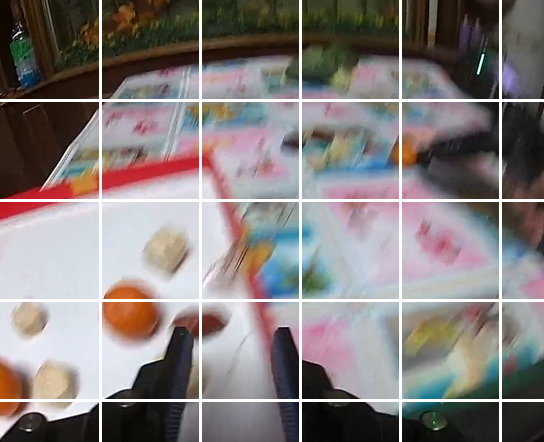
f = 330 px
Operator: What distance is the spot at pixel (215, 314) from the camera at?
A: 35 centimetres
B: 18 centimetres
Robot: B
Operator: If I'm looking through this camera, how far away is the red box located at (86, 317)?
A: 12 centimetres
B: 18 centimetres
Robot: B
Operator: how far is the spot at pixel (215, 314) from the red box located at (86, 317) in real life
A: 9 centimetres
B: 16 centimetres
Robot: A
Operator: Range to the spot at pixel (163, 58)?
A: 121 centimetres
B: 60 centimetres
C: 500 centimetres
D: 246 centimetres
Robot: A
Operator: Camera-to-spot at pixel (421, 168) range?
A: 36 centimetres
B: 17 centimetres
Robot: A
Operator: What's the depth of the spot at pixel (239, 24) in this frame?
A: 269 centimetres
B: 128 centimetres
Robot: B
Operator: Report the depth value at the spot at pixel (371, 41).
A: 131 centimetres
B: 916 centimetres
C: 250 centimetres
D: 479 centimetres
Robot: A
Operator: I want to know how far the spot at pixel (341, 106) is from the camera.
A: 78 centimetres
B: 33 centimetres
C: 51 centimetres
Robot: C
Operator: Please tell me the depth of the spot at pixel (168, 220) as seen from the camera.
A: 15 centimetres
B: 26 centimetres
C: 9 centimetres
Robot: B
